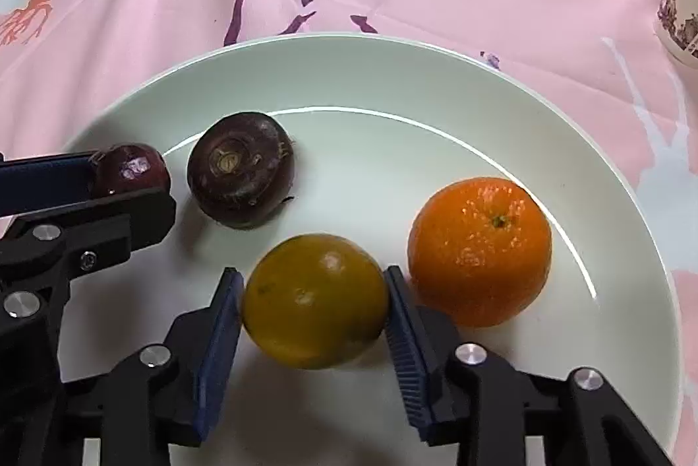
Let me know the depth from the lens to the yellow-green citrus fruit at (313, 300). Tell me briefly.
Roughly 0.096 m.
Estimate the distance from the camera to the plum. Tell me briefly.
Looks like 0.120 m.
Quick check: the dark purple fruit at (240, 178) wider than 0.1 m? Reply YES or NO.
NO
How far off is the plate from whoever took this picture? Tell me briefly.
Close to 0.148 m.
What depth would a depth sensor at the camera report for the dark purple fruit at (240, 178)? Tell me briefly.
The depth is 0.140 m.
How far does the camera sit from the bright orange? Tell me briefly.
Somewhere near 0.102 m.
